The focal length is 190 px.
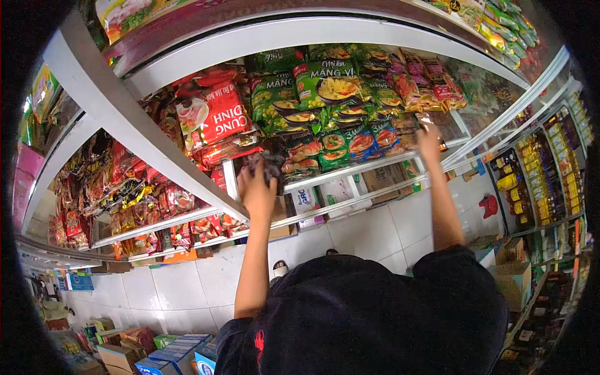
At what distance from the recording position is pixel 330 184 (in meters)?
1.015

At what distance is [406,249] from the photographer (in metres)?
1.254

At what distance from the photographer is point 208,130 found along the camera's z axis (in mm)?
336

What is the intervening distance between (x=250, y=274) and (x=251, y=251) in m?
0.046

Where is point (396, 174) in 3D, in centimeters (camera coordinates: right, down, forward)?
(53.7, -8.5, 105.0)

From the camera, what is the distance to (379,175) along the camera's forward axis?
40.71 inches

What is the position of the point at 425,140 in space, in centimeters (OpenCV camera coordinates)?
(28.9, -11.7, 38.7)

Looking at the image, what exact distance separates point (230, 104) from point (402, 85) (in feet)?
1.501

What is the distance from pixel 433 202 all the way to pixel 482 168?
1.720m

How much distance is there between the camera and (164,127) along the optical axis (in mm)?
315

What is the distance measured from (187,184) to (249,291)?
240mm

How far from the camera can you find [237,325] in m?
0.258

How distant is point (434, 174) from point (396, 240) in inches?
41.15

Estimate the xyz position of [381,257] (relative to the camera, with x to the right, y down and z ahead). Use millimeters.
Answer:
(542, 491, 1245)

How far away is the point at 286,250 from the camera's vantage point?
133.9 cm

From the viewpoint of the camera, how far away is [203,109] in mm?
326

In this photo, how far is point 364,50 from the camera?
366 mm
